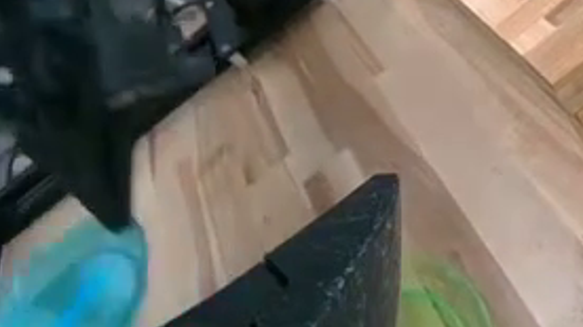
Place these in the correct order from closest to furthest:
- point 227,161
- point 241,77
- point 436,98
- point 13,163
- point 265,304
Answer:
1. point 265,304
2. point 436,98
3. point 227,161
4. point 241,77
5. point 13,163

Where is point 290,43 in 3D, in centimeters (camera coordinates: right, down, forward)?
(0.1, -11.6, 67.0)

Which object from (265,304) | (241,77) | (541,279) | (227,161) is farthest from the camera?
(241,77)

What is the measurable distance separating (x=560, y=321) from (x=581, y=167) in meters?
0.092

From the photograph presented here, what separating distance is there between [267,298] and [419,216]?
381 millimetres

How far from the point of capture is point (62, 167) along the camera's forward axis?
1.466 ft

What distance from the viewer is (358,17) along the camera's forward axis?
2.043 feet

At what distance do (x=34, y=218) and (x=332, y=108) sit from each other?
36.5 centimetres

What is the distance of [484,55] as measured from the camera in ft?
1.588

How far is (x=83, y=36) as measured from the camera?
412 mm

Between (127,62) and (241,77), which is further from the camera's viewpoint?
(241,77)

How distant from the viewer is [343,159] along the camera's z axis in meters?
0.521

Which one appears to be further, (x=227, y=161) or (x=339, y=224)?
(x=227, y=161)

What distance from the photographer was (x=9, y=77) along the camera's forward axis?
16.02 inches

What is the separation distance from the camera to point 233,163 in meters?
0.610

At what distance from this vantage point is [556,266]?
35.6 cm

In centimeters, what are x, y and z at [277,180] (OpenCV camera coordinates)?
(-0.8, 1.2, 55.9)

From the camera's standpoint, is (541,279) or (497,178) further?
(497,178)

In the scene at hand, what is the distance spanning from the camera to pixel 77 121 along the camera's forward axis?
43.3 centimetres

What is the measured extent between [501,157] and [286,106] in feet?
0.778

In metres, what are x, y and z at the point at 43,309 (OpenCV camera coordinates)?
(-0.203, 0.121, 0.663)

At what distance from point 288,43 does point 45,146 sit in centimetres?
29.4

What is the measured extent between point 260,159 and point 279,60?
12.3 cm
